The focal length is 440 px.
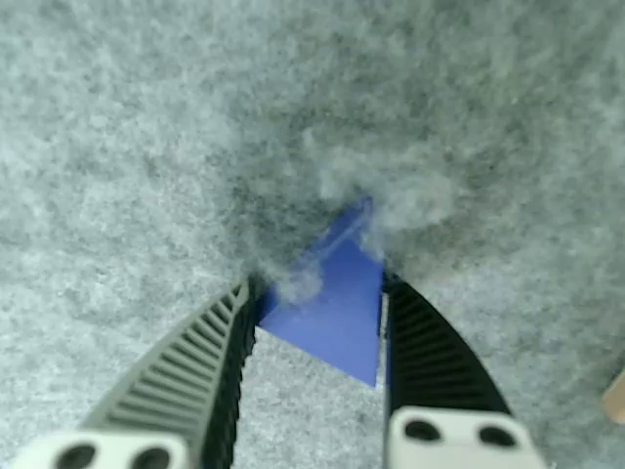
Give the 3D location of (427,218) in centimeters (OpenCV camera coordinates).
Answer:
(2.8, -0.5, 10.9)

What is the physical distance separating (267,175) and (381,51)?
38 millimetres

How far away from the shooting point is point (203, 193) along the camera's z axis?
4.26 inches

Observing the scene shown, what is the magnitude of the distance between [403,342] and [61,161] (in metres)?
0.089

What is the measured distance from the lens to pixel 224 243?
0.116m

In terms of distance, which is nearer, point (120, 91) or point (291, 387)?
point (120, 91)

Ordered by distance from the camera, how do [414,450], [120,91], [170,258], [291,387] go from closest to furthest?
[414,450] → [120,91] → [170,258] → [291,387]

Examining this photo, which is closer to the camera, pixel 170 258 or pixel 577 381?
pixel 170 258

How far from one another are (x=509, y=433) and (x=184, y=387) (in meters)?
0.061

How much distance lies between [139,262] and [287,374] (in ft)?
0.184

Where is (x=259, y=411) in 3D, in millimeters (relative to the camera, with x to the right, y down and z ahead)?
(-17, 57, 147)

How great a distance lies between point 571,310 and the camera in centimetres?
12.6

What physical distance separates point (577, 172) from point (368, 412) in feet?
0.319

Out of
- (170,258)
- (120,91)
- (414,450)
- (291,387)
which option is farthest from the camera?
(291,387)

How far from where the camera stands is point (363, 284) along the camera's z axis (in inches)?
4.59

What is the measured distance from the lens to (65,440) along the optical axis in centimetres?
7.3

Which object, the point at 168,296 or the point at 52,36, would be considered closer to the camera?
the point at 52,36

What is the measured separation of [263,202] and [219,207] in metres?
0.011

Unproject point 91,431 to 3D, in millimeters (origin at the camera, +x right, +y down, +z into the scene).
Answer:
(-38, 33, 76)

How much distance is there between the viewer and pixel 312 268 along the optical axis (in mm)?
118

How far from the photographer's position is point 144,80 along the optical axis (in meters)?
0.094

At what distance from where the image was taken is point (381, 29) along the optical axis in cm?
8.7

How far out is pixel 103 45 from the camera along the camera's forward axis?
0.298 ft
